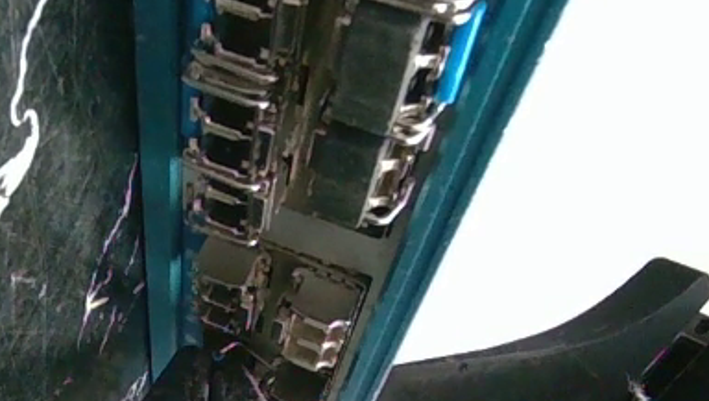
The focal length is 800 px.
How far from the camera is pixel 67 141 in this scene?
8.4 cm

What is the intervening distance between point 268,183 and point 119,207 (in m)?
0.03

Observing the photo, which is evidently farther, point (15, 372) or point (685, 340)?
point (685, 340)

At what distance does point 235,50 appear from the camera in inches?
3.19

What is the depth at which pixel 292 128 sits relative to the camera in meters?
0.09

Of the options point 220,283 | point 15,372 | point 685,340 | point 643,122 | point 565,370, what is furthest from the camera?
point 643,122

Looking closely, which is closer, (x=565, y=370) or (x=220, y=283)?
(x=220, y=283)

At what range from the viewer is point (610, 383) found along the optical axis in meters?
0.26

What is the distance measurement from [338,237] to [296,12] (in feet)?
0.12

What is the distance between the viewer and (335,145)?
0.260ft

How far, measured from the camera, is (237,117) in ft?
0.28

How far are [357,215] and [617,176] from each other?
0.69 m

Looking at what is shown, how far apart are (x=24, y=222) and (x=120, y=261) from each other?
3.6 cm

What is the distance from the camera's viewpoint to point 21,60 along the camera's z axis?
0.07 meters

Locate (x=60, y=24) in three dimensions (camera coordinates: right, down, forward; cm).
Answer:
(-2.8, -1.7, 7.4)

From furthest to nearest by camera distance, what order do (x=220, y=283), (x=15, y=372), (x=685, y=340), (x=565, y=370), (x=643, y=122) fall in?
(x=643, y=122)
(x=685, y=340)
(x=565, y=370)
(x=220, y=283)
(x=15, y=372)

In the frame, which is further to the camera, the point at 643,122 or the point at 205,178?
the point at 643,122

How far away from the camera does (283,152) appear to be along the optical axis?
3.53 inches

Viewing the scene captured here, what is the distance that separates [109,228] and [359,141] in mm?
45

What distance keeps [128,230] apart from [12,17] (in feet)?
0.17

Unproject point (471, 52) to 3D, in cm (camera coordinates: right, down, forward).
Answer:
(1.0, -1.4, 7.8)

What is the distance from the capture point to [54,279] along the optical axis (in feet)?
0.30

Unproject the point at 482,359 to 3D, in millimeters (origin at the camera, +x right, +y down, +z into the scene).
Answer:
(36, 47, 239)
